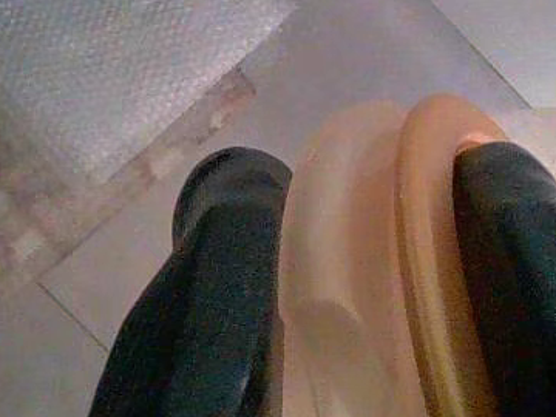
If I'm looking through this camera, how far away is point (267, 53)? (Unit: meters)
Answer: 0.593 meters.
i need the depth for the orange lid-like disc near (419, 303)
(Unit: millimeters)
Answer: 66 millimeters.
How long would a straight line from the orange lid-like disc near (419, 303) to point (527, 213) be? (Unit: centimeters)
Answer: 1.5 centimeters.
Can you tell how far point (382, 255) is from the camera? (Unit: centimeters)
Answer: 7.1 centimeters.
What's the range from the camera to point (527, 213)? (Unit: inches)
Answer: 2.6 inches.
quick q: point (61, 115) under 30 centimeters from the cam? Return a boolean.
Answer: False
